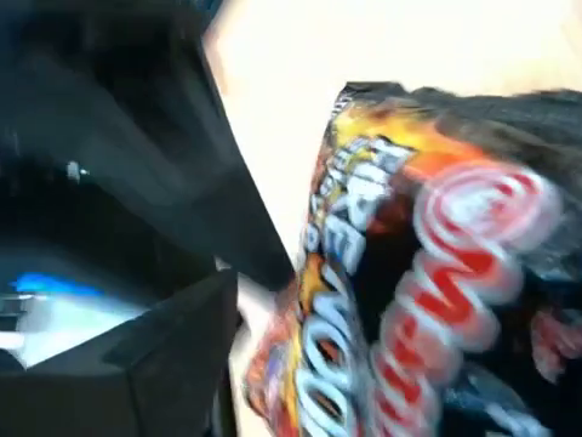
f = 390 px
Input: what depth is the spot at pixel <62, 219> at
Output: 11.3 centimeters
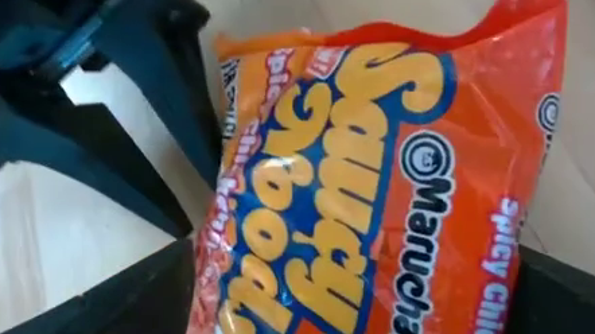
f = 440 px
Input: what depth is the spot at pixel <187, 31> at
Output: 16.3 centimeters
